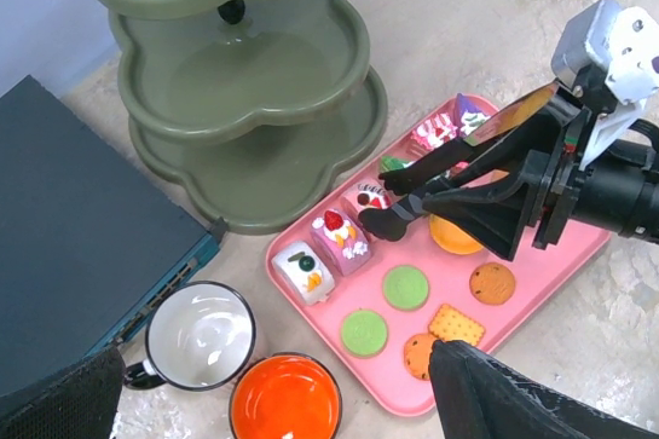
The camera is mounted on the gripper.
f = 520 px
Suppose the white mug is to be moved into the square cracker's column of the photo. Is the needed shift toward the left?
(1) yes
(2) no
(2)

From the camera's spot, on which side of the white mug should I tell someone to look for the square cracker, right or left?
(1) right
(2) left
(1)

